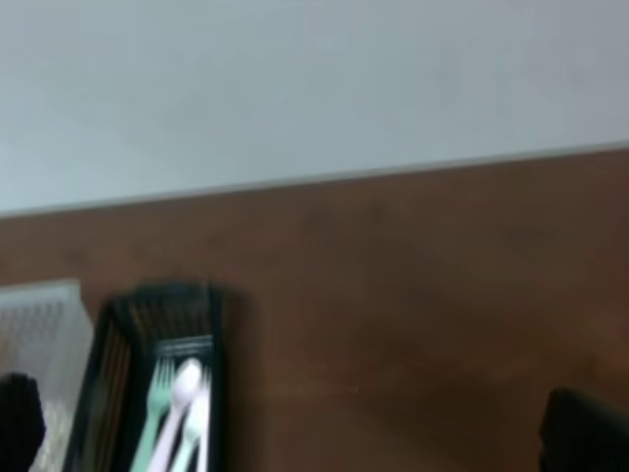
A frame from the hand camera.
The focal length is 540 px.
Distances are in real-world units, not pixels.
The vector from point (147, 113) to point (471, 165) has a length of 466 mm.
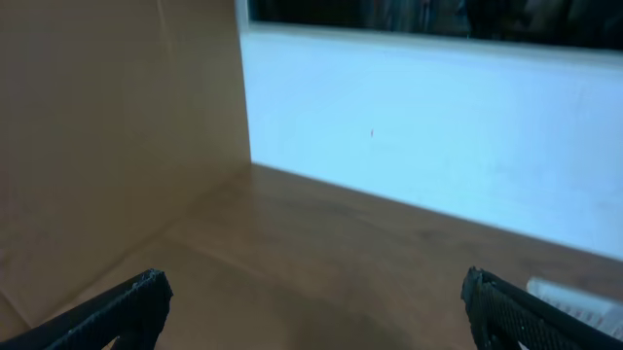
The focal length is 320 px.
The vector from point (381, 141) to point (585, 234) has a length of 464 mm.
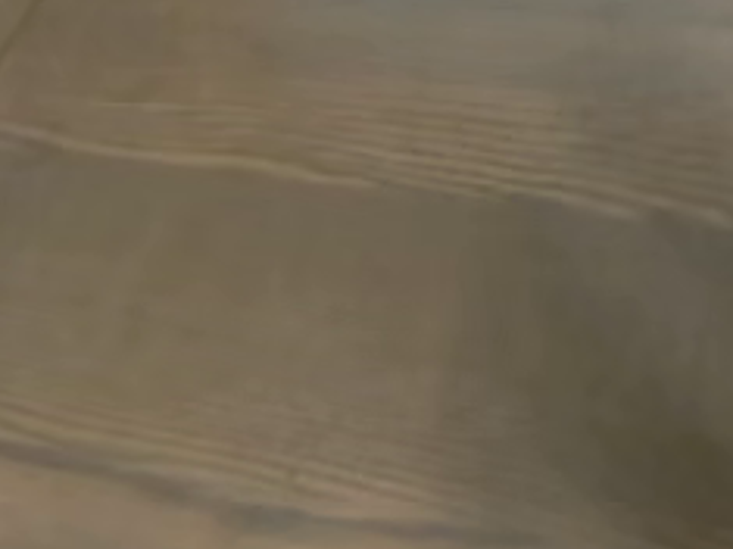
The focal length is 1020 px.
The vector from point (4, 372) to point (637, 319) has a length of 348 mm.
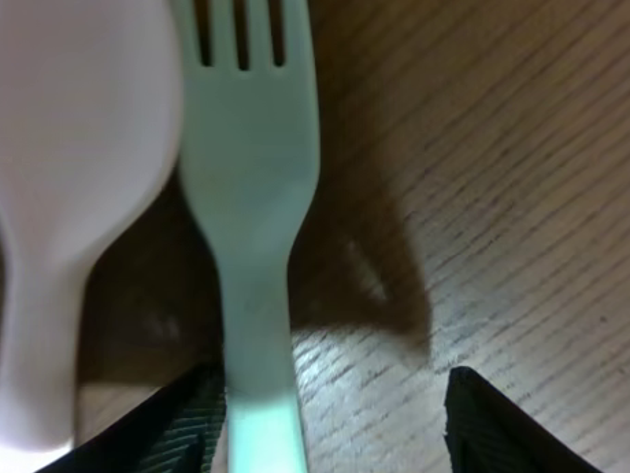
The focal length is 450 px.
The vector from point (404, 155) to point (241, 125) has a length of 33 mm.
